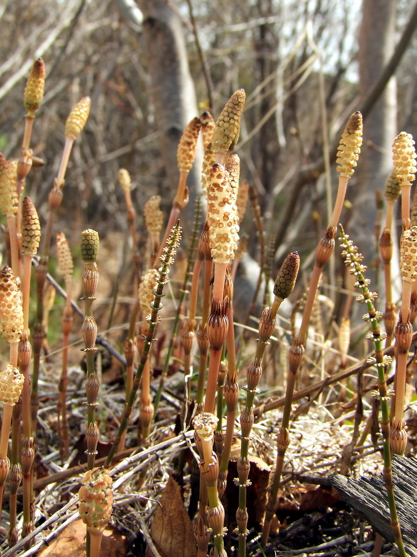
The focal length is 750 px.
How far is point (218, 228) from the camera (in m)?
0.235
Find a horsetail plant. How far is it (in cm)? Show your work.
Pixel: (321, 259)
Endpoints: (261, 543), (357, 112)
Size in pixels = sqrt((357 - 261)**2 + (543 - 112)**2) = 442 px
Physical size ~ 16.7 cm
Depth = focal length * physical size / size in pixels = 750 * 16.7 / 442 = 28.3 cm
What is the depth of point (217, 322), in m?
0.247
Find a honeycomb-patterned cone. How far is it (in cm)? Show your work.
Pixel: (222, 215)
Endpoints: (219, 164), (224, 262)
Size in pixels = sqrt((224 - 219)**2 + (262 - 164)**2) = 98 px
Physical size ~ 3.1 cm
Depth = focal length * physical size / size in pixels = 750 * 3.1 / 98 = 23.7 cm
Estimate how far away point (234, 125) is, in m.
0.268
